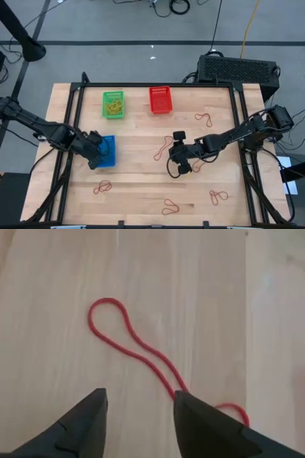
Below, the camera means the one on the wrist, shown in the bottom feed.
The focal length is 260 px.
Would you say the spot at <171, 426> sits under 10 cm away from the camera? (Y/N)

N.

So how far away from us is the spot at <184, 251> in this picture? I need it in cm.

I'd estimate 22 cm.

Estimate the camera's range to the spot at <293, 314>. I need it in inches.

Around 10 in.

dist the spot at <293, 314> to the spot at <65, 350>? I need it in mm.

approx 205 mm

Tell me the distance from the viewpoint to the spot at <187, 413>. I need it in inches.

It's roughly 4 in from the lens.

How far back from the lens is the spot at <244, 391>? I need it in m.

0.21 m.

